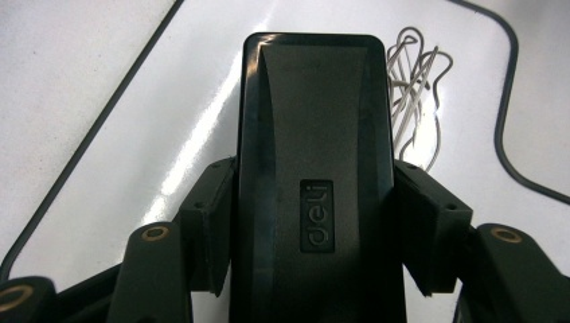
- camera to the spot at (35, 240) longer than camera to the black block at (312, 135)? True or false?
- True.
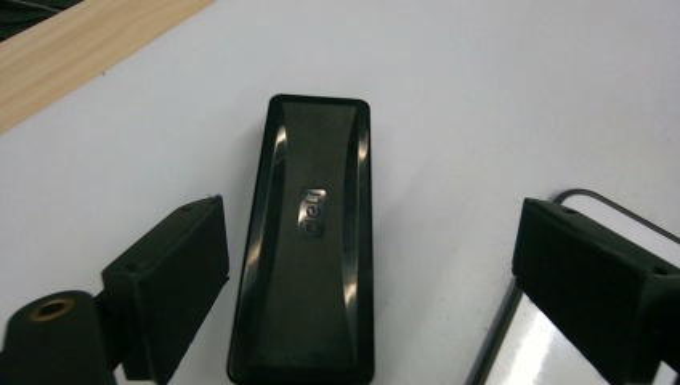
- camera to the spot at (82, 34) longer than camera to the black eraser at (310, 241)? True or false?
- True.
